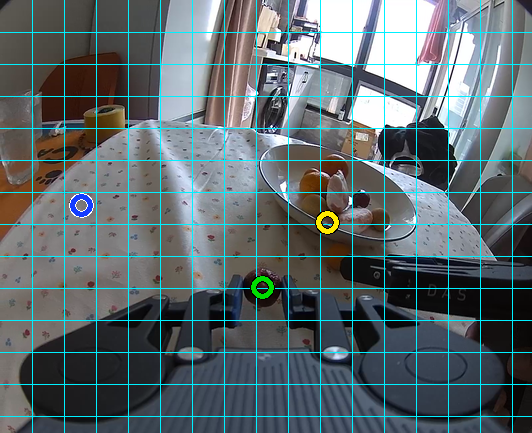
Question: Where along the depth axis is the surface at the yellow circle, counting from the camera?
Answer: The surface at the yellow circle sits about 9.8 in away.

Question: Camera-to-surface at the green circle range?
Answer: That's 5.1 in.

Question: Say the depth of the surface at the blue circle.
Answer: Somewhere near 8.5 in.

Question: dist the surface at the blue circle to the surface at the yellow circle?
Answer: Estimated: 10.5 in.

